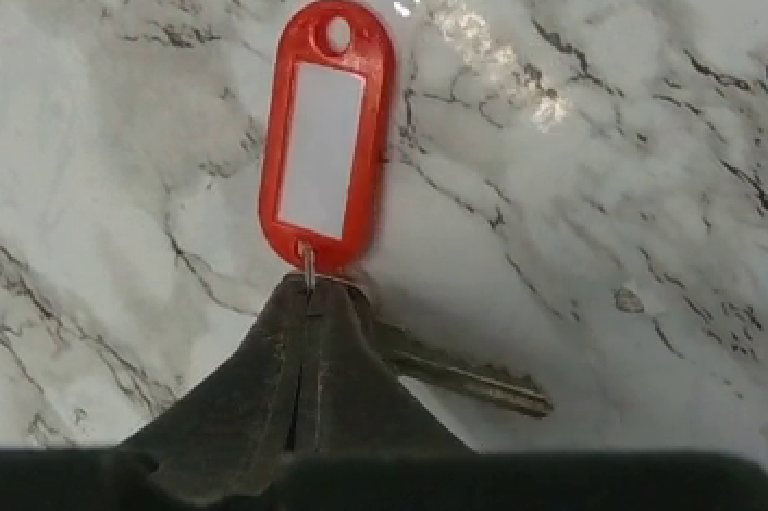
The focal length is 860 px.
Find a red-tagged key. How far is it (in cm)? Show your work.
Pixel: (333, 70)
Edge pixels: (312, 249), (343, 1)
Apparent size = √((343 − 312)² + (249 − 1)²) = 250 px
Real size ≈ 4.5 cm
Depth = focal length × real size ÷ apparent size = 860 × 4.5 ÷ 250 = 15.5 cm
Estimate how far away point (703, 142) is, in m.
0.123
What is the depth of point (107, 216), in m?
0.188
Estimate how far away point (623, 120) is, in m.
0.128
